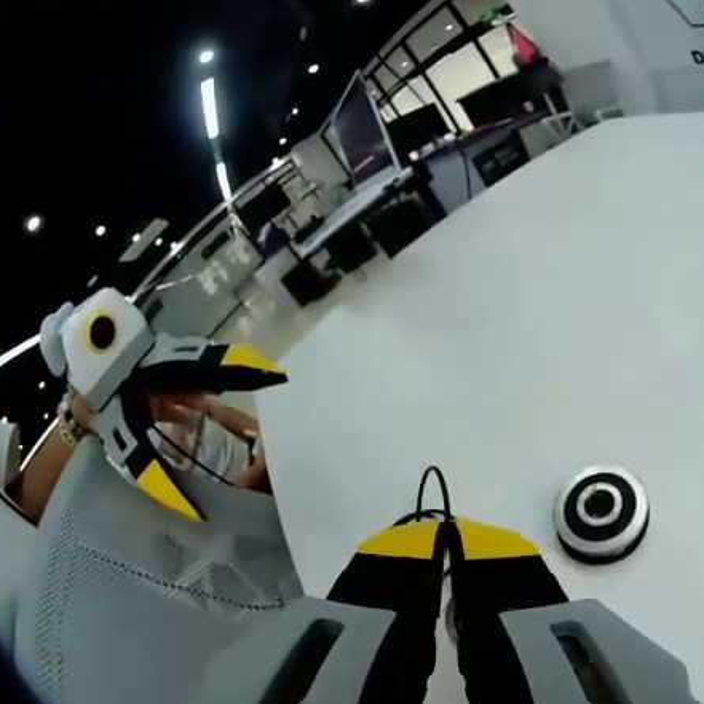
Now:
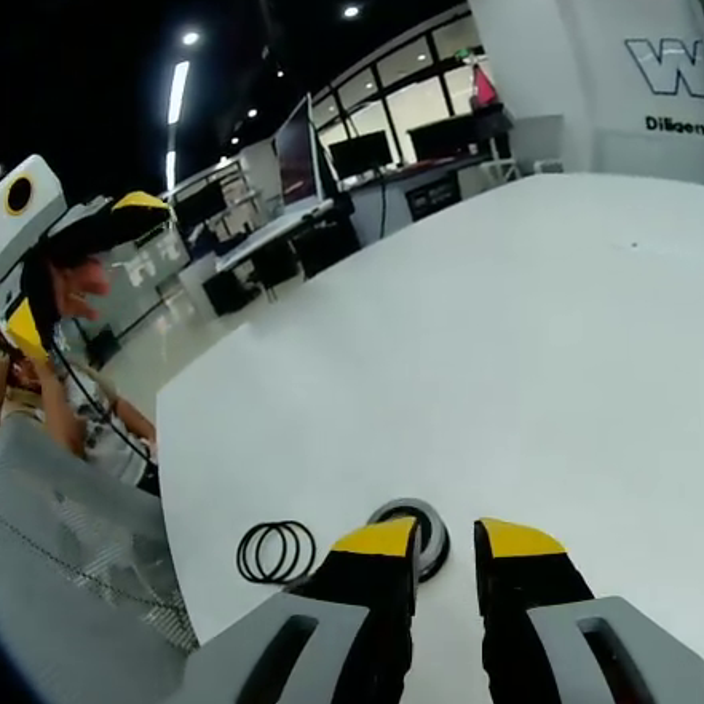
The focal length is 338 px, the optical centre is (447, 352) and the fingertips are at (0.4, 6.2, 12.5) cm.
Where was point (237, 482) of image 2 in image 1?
[359, 465]
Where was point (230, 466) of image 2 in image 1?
[347, 453]
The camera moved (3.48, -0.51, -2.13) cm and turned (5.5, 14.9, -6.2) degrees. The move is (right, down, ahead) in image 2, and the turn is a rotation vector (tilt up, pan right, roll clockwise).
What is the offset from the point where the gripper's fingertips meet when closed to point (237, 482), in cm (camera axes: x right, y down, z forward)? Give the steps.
Same point in image 1: (359, 465)
Lens distortion: too large to triangulate
Depth ≈ 21.7 cm
Right of the camera ≈ -16.8 cm
Down from the camera ≈ 10.4 cm
Offset = (right, down, depth) − fingertips = (-16.8, 10.4, 21.7) − (0.4, 6.2, 12.5) = (-17.2, 4.2, 9.2) cm
Between the fingers? no
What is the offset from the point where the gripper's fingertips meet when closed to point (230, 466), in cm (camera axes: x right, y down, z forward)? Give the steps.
Same point in image 1: (347, 453)
Lens distortion: too large to triangulate
Depth ≈ 23.3 cm
Right of the camera ≈ -18.5 cm
Down from the camera ≈ 9.7 cm
Offset = (right, down, depth) − fingertips = (-18.5, 9.7, 23.3) − (0.4, 6.2, 12.5) = (-18.9, 3.5, 10.8) cm
Between the fingers? no
